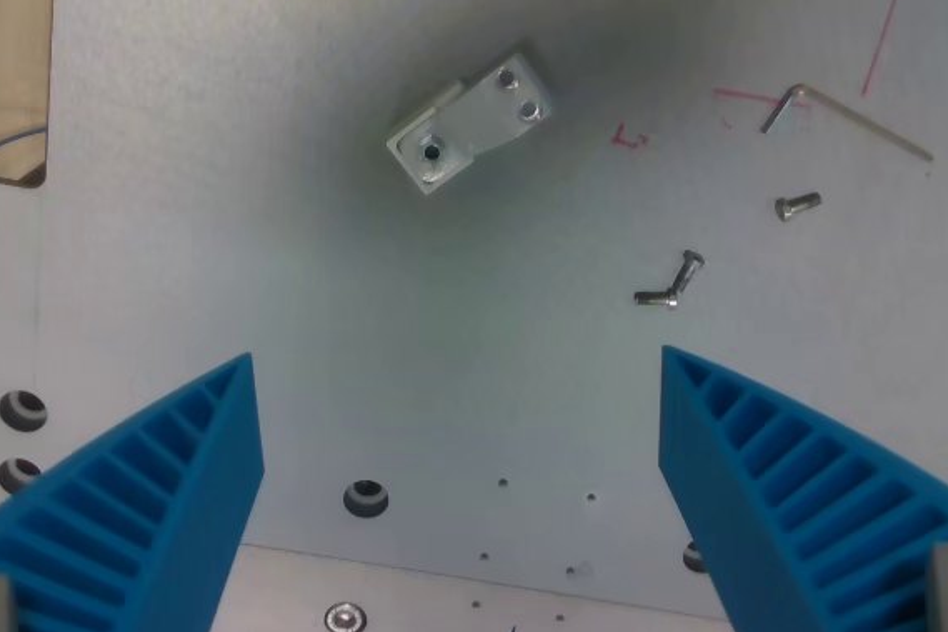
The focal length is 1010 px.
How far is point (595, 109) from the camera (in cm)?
29.9
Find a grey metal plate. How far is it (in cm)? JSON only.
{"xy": [329, 277], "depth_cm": 32.0}
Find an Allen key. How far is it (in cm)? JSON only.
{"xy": [870, 125], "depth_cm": 30.2}
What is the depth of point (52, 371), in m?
0.33
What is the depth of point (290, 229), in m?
0.31
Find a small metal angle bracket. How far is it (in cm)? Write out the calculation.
Position in the image: (470, 122)
Opposite edges: (402, 164), (538, 77)
Apparent size = √((538 - 402)² + (164 - 77)²) = 161 px
Actual size ≈ 4.7 cm
Depth = focal length · actual size / apparent size = 1010 · 4.7 / 161 = 29.5 cm
